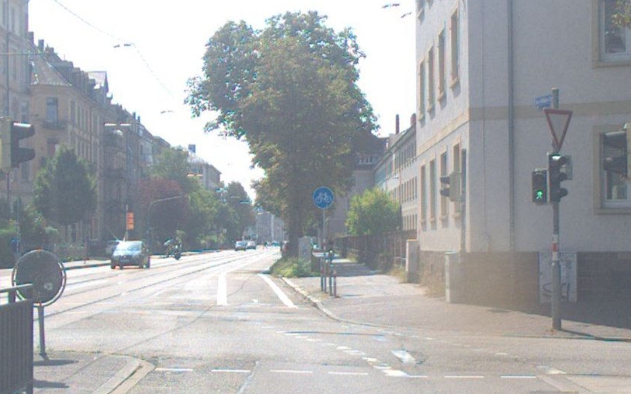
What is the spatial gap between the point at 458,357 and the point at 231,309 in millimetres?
11409

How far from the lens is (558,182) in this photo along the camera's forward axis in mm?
26392

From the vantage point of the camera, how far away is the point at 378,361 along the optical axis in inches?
632

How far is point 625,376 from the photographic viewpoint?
1426 cm

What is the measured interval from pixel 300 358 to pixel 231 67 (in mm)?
55044

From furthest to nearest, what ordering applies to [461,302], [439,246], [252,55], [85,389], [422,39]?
[252,55] > [422,39] > [439,246] > [461,302] > [85,389]

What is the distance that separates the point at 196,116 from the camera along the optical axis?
6478 centimetres

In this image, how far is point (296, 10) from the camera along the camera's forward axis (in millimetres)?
68350

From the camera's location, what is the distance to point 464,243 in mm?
27365

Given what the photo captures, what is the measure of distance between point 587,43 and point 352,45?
41.4 meters

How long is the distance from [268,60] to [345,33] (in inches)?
499

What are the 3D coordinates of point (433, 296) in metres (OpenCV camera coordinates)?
(2.85, 2.30, 29.32)

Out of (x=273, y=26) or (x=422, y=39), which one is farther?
(x=273, y=26)

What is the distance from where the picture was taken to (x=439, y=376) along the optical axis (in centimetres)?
1434

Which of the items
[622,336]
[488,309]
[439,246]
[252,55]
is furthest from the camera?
[252,55]

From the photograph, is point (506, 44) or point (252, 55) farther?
point (252, 55)

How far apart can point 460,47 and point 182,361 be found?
14895mm

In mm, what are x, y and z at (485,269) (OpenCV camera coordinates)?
(3749, 1519, 26816)

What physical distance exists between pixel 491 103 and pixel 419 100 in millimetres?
11019

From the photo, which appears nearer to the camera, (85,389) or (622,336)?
(85,389)

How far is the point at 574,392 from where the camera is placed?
13.0 m

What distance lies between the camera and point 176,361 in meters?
15.2

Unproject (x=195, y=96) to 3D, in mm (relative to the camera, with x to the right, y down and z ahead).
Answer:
(-6308, -5049, 64736)
